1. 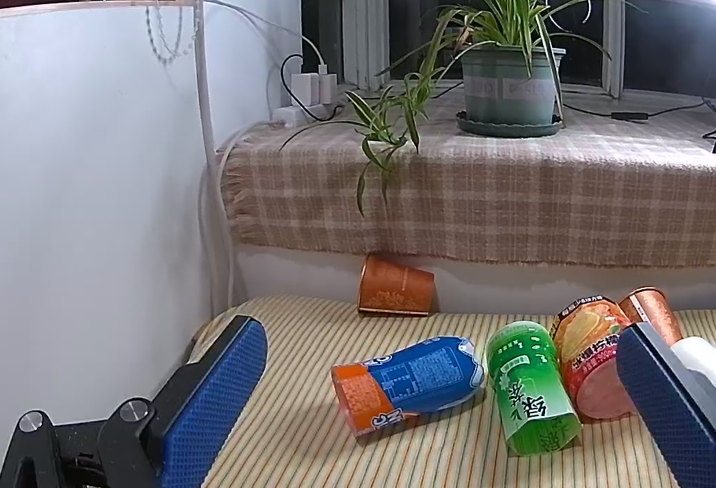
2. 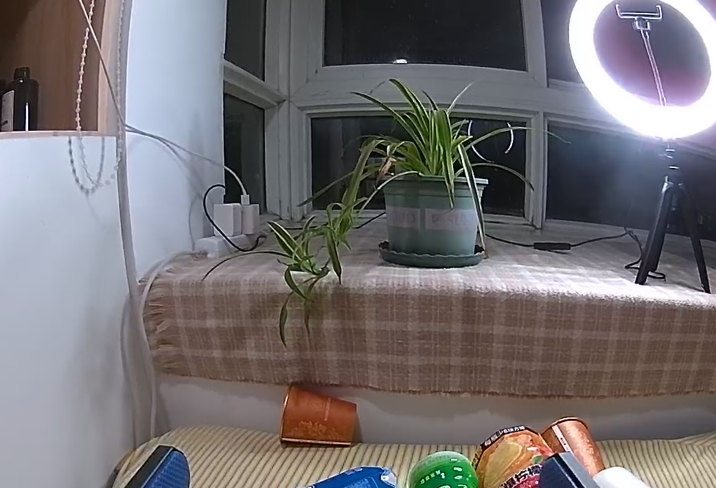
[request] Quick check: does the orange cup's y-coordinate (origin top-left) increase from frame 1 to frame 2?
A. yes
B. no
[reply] A
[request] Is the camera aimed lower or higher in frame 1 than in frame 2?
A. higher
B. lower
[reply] B
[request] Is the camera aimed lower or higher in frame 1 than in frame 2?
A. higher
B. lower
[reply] B
